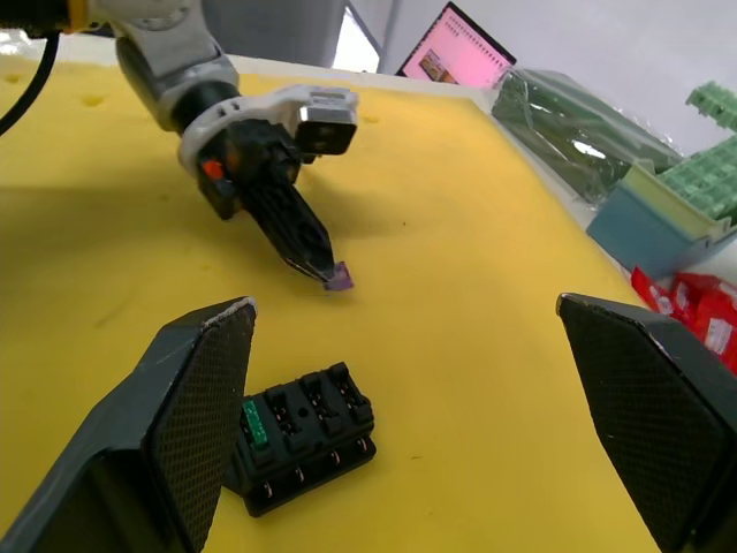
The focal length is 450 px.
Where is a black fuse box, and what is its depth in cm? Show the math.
Pixel: (305, 429)
Edges: (269, 389), (318, 486)
Size in the image = √((318 - 269)² + (486 - 389)²) = 109 px
Actual size ≈ 4.6 cm
Distance = focal length × actual size / size in the image = 450 × 4.6 / 109 = 19.0 cm
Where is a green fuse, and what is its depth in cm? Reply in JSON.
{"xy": [259, 440], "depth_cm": 18.0}
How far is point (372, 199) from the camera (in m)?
0.353
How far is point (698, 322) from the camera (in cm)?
37.5
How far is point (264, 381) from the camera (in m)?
0.229
